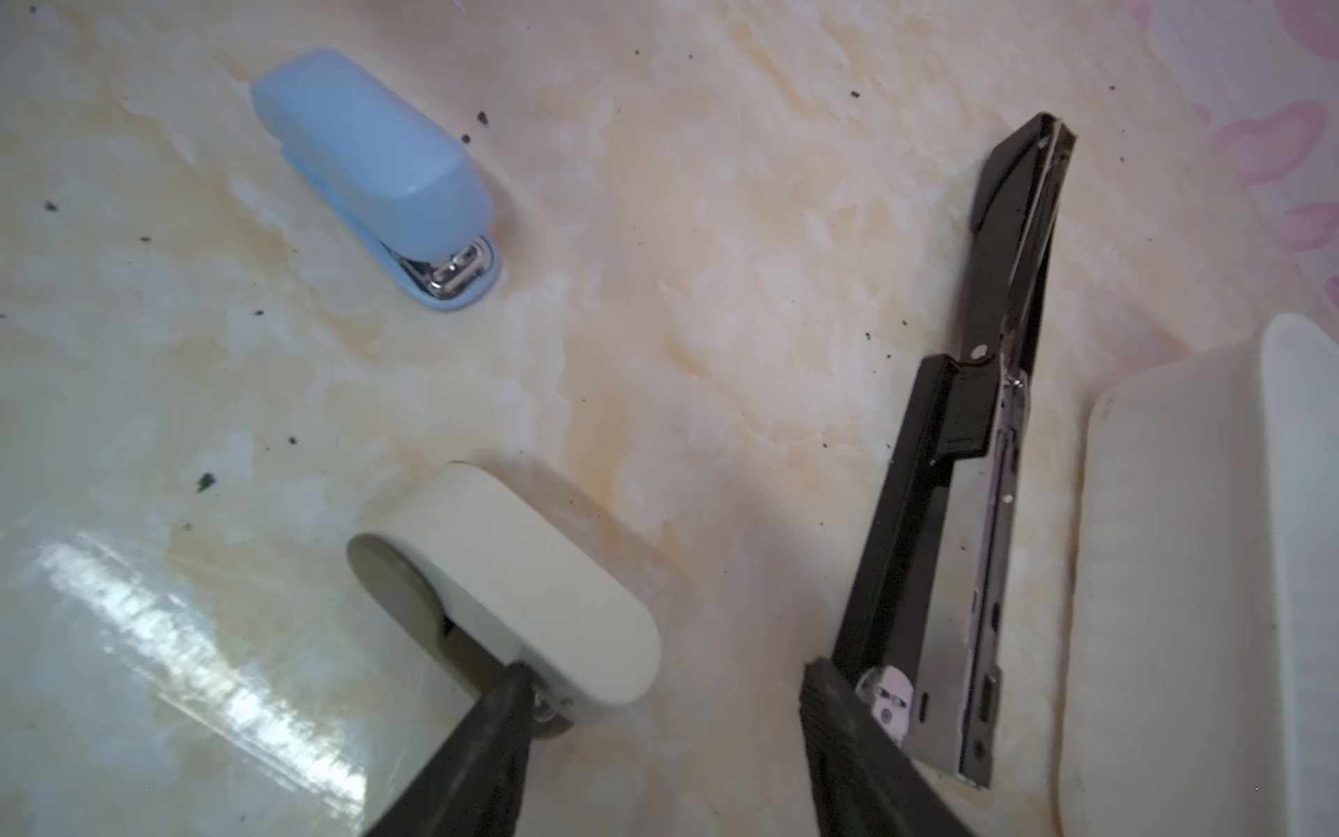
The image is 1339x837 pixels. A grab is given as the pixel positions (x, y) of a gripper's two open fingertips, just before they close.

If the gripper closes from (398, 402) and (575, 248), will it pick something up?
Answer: No

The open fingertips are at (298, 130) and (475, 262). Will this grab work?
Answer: No

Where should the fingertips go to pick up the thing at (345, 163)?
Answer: [[287, 239], [477, 164]]

